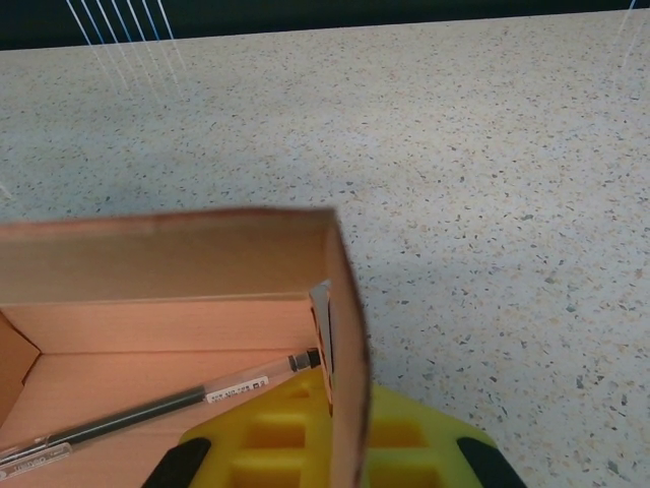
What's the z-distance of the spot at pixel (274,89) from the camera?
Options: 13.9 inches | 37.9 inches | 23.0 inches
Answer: 13.9 inches
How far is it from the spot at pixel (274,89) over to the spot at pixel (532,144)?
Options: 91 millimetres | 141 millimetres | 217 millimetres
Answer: 217 millimetres
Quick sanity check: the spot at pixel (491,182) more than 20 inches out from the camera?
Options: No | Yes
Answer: No
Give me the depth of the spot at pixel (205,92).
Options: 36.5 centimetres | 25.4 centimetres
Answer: 36.5 centimetres
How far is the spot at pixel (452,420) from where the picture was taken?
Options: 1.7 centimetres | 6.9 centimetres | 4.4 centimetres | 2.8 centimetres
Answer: 6.9 centimetres
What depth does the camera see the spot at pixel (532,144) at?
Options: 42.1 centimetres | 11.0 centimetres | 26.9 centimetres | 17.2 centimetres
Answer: 26.9 centimetres
